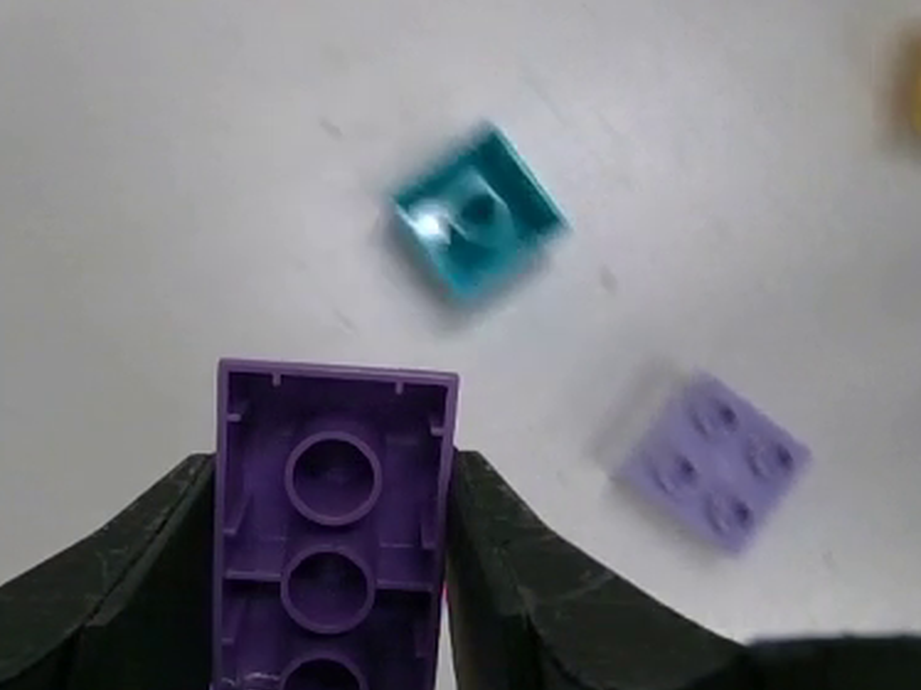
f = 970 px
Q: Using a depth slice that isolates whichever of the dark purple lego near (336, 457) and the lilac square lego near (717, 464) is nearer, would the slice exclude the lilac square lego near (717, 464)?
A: yes
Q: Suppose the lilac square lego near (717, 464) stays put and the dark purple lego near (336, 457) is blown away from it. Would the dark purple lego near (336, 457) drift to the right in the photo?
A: no
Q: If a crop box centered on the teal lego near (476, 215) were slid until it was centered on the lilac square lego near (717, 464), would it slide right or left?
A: right
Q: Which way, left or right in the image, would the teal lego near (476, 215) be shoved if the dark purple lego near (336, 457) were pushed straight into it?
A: right
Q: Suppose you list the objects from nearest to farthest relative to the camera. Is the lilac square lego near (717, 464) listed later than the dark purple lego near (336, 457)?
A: yes
